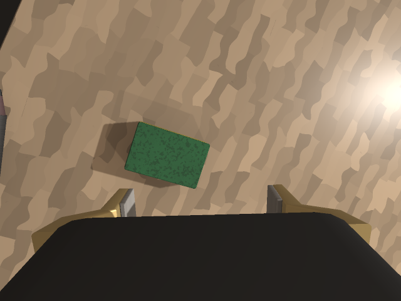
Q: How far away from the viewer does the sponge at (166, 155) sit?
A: It's roughly 13.4 inches from the lens.
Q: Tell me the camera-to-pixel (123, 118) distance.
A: It's 13.9 inches away.
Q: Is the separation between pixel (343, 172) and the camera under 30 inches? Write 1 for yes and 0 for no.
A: 1
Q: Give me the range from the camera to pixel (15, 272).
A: Estimated at 13.9 inches.
